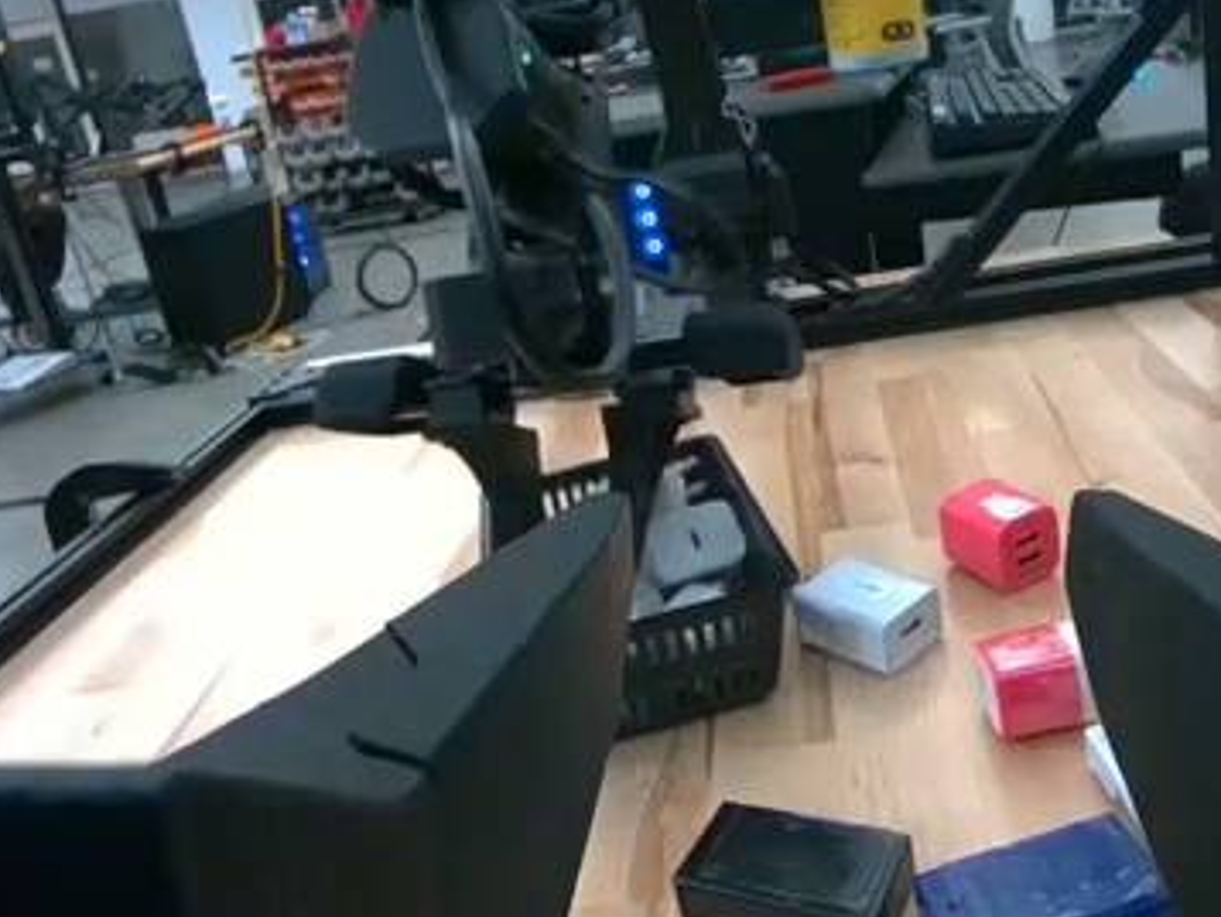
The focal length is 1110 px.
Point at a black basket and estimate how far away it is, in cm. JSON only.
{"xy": [702, 651], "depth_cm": 39.2}
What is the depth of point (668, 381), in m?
0.417
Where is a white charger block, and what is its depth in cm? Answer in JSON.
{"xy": [870, 614], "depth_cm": 41.6}
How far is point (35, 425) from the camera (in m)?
3.311
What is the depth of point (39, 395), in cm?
358.3
